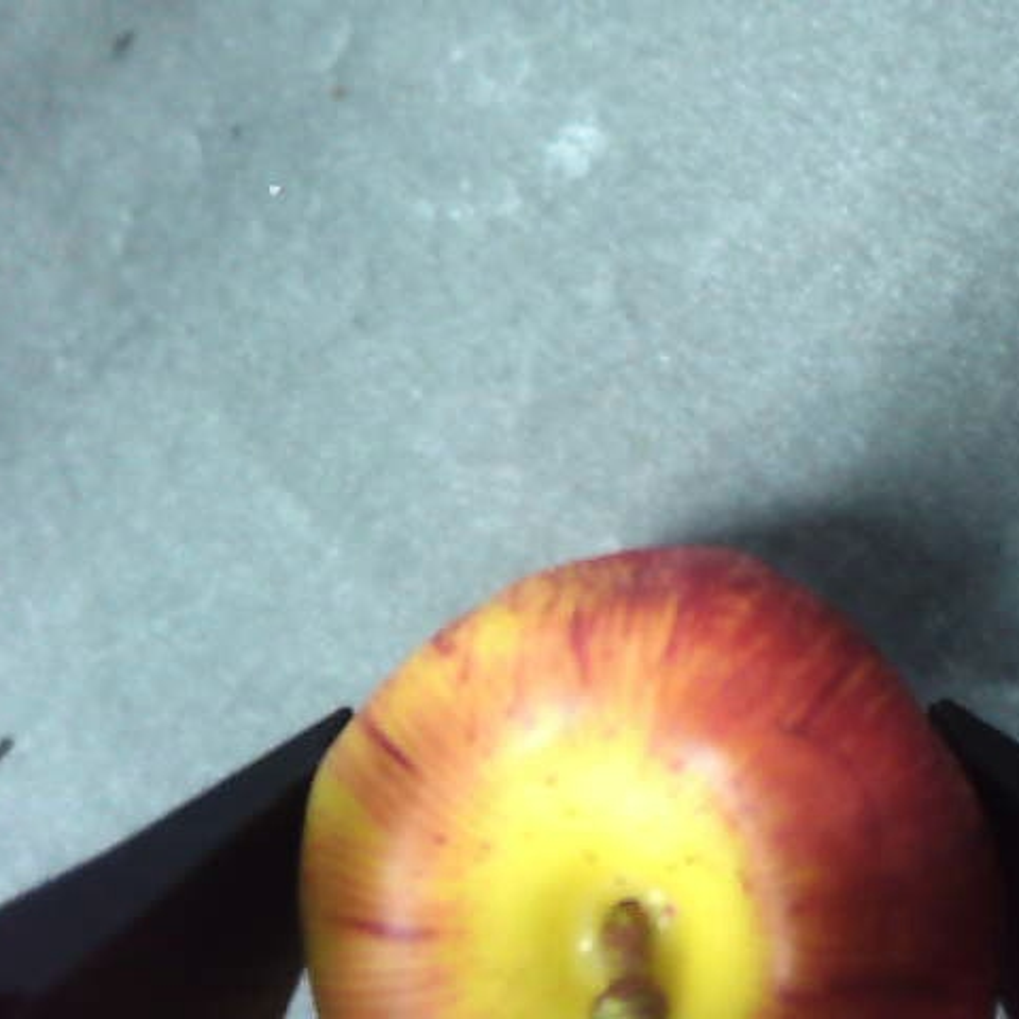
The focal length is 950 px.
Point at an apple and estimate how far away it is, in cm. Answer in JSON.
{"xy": [648, 790], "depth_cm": 7.9}
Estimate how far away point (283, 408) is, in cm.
15.4
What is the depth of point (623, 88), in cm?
15.5
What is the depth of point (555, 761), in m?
0.080
